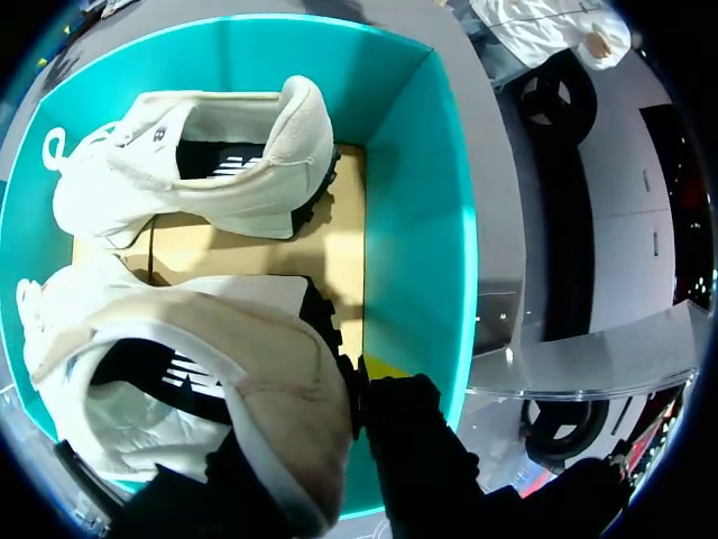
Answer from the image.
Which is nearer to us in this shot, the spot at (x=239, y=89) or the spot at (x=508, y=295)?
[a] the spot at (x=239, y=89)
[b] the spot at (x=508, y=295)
a
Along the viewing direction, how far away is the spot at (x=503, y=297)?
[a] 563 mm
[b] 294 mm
b
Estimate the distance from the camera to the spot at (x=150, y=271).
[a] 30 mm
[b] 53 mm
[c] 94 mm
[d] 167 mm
d
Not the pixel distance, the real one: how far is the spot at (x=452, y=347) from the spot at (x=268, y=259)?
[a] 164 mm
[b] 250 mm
a
